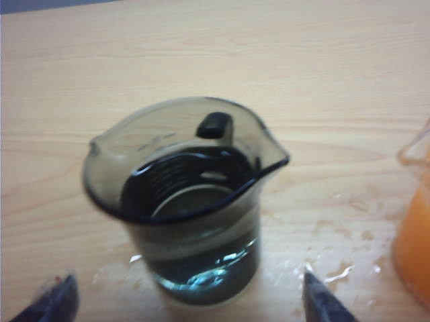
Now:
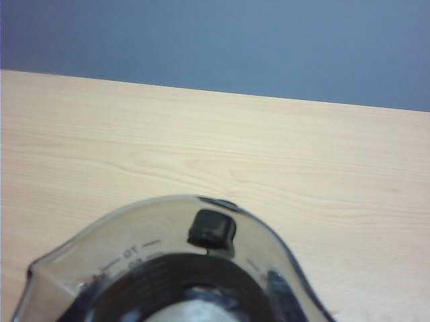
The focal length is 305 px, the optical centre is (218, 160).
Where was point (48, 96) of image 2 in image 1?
[35, 25]
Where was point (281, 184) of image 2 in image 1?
[283, 39]
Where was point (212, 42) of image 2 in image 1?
out of view
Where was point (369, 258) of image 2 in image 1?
[385, 70]
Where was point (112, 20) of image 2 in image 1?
out of view
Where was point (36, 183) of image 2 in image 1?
[36, 80]
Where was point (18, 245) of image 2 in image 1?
[27, 121]
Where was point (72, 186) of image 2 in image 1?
[72, 76]
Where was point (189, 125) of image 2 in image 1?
[181, 17]
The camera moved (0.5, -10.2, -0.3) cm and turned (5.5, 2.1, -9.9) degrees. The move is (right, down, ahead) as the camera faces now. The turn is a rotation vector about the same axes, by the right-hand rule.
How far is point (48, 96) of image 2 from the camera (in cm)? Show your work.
In image 1: (35, 25)
Lens distortion: small
Corrected for the turn = (35, 25) rotated by (-5.5, -2.1, 9.9) degrees = (51, 27)
Parallax in y = 27 - 96 = -69 px
Pixels from centre = 27 - 160 = -133 px
Depth = (focal length × move down - pixels from centre × move ahead) / parallax = (305 × (-10.2) - (-133) × (-0.3)) / (-69) = (-3111 - 39.9) / (-69) = -3150.9 / (-69) = 45.7 cm
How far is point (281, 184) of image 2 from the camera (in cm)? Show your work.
In image 1: (283, 39)
Lens distortion: small
Corrected for the turn = (283, 39) rotated by (-5.5, -2.1, 9.9) degrees = (286, 84)
Parallax in y = 84 - 184 = -100 px
Pixels from centre = 84 - 160 = -76 px
Depth = (focal length × move down - pixels from centre × move ahead) / parallax = (305 × (-10.2) - (-76) × (-0.3)) / (-100) = (-3111 - 22.8) / (-100) = -3133.8 / (-100) = 31.3 cm
